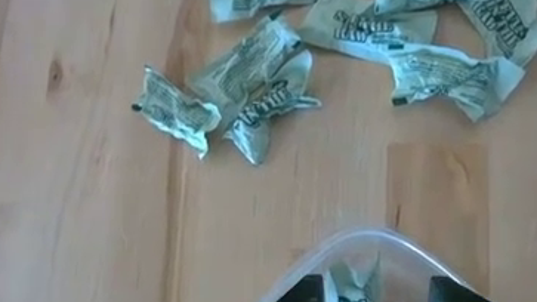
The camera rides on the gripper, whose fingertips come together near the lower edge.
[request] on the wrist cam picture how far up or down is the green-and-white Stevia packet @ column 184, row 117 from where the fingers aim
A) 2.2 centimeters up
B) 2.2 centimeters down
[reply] A
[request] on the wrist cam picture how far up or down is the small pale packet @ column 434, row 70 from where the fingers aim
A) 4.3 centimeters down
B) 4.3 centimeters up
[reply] B
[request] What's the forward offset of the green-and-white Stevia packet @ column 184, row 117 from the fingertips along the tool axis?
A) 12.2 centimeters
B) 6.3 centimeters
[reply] A
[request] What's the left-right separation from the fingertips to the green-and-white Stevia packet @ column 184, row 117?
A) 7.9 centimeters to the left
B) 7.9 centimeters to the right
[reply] A
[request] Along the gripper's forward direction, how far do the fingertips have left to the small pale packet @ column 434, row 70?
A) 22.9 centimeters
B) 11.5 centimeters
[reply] B
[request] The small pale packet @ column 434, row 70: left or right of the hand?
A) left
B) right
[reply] B
